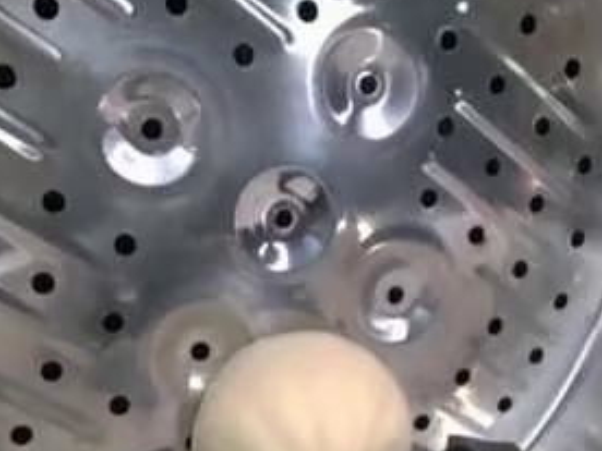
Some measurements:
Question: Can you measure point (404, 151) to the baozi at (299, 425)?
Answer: My estimate is 3.8 in.

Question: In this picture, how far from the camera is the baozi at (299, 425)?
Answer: The depth is 9.0 in.

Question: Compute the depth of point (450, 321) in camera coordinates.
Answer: 10.4 in or so.

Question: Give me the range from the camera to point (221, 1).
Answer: Its depth is about 8.6 in.

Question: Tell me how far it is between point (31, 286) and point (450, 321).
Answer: Around 5.8 in.

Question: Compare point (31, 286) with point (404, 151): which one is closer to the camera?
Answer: Point (31, 286), it seems.

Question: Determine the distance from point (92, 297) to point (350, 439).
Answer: I get 3.7 in.

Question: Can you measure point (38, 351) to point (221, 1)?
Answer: About 4.7 in, straight-line.

